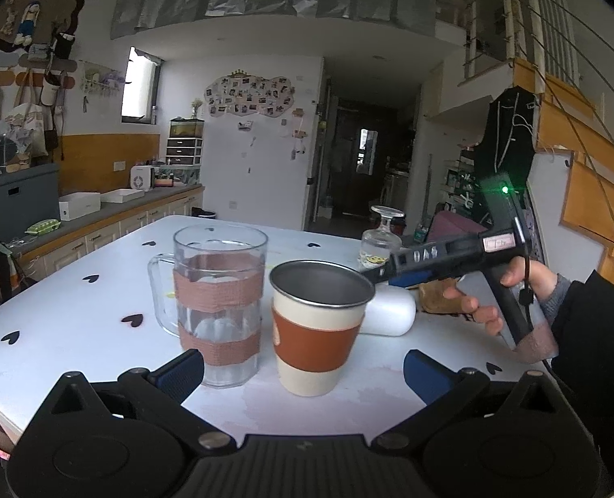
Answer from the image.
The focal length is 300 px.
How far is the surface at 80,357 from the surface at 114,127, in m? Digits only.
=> 2.59
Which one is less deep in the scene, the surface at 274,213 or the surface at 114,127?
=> surface at 114,127
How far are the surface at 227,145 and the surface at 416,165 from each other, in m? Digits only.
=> 1.82
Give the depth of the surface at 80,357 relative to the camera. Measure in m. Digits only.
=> 0.22
